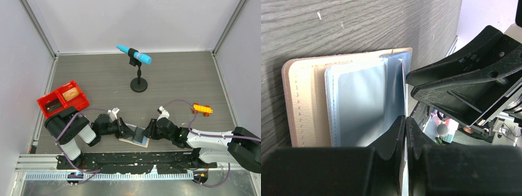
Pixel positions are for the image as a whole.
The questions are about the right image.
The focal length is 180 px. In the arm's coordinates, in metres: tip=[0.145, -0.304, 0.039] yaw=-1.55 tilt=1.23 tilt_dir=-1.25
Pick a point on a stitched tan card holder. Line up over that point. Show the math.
Stitched tan card holder: pixel (300, 102)
Going straight down, the gripper lands at: (386, 115)
Gap right in the picture ≈ -0.063 m
Gap up in the picture ≈ 0.053 m
Picture right, in the arm's axes = (cos(yaw), sin(yaw)) = (cos(-1.55), sin(-1.55)) = (0.021, -1.000)
Picture up, in the arm's axes = (-sin(yaw), cos(yaw)) = (1.000, 0.021)
Move = gap right * picture right + gap up * picture up = -0.063 * (0.021, -1.000) + 0.053 * (1.000, 0.021) = (0.052, 0.064) m
Target = tip + move = (0.145, -0.304) + (0.052, 0.064) = (0.197, -0.240) m
Length of the move = sqrt(0.052^2 + 0.064^2) = 0.082 m
Lined up before moving (within 0.02 m)? 0.082 >= 0.02, so no
